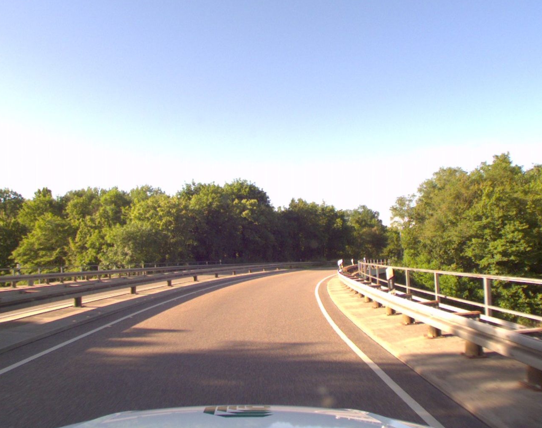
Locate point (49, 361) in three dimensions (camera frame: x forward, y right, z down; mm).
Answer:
(5431, -3196, 2082)

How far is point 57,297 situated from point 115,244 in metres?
34.2

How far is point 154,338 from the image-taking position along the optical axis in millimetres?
7240

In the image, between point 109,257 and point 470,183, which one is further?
point 470,183

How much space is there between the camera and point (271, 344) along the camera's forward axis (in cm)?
698

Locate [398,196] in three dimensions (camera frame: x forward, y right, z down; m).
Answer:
(49.61, 14.51, -1.80)

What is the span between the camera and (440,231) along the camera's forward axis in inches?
1849

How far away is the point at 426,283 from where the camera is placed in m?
43.5

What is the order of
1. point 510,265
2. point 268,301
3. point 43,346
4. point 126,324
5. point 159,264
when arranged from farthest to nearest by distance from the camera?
point 510,265
point 159,264
point 268,301
point 126,324
point 43,346

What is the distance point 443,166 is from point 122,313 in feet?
184

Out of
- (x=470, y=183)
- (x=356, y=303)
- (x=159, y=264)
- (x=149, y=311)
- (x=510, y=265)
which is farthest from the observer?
(x=470, y=183)

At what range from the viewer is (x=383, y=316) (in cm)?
951

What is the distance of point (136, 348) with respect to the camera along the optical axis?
638 centimetres

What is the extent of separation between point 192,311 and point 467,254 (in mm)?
42254

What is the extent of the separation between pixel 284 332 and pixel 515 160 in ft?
212

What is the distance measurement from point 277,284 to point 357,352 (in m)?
15.4

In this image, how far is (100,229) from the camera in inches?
1866

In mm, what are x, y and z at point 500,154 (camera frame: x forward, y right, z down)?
(63873, 32686, -8210)

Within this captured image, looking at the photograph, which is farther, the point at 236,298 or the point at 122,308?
the point at 236,298

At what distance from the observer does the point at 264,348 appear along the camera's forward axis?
667cm

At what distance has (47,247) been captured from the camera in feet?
157

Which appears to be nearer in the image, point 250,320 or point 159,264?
point 250,320

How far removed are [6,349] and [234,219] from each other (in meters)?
47.8
